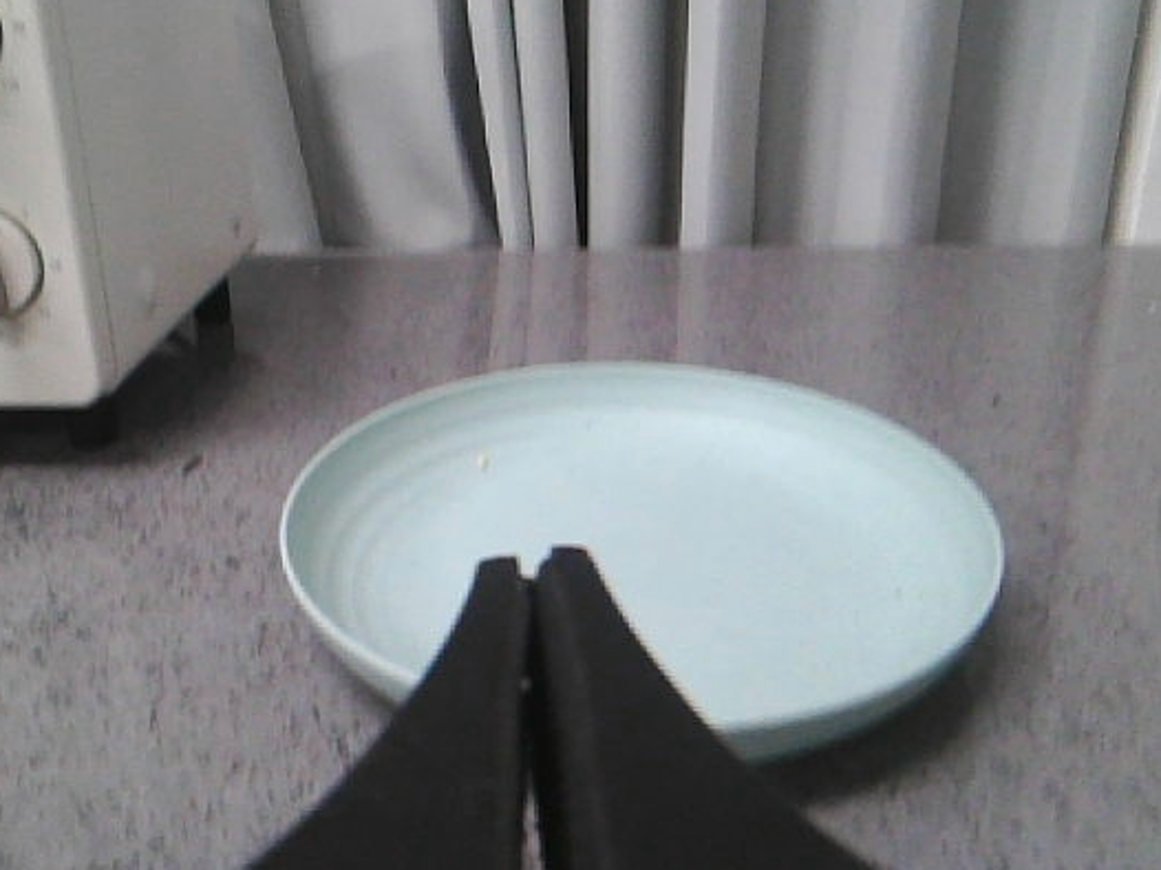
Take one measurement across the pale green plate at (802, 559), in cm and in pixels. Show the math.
Actual span ≈ 19.1 cm
Edge pixels: (291, 492), (990, 604)
Span in pixels = √((990 - 291)² + (604 - 492)²) = 708 px
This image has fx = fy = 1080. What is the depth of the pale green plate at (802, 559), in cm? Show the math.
Distance = focal length · actual span / span in pixels = 1080 · 19.1 / 708 = 29.1 cm
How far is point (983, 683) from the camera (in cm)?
27.3
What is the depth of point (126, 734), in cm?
26.1
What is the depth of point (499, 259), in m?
0.647
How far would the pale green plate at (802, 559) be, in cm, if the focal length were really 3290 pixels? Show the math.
Distance = focal length · actual span / span in pixels = 3290 · 19.1 / 708 = 88.8 cm
